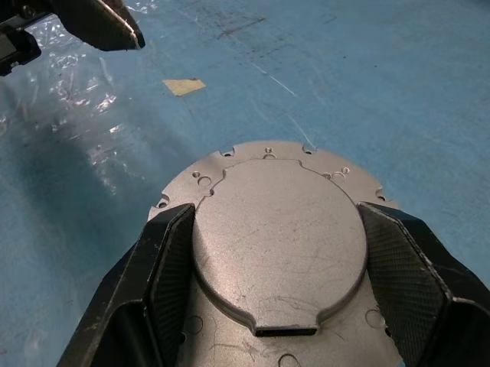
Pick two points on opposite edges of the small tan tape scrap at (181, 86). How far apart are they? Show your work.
Real size ≈ 2.9 cm
Edge pixels: (168, 87), (205, 86)
Size in the image = sqrt((205 - 168)^2 + (87 - 86)^2) = 37 px
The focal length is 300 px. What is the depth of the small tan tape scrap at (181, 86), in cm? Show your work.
Distance from the camera = focal length * real size / size in the image = 300 * 2.9 / 37 = 23.5 cm
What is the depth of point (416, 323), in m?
0.07
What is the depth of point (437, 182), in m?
0.16
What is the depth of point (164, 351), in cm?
6.6
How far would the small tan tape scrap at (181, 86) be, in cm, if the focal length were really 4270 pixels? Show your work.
Distance from the camera = focal length * real size / size in the image = 4270 * 2.9 / 37 = 334.7 cm
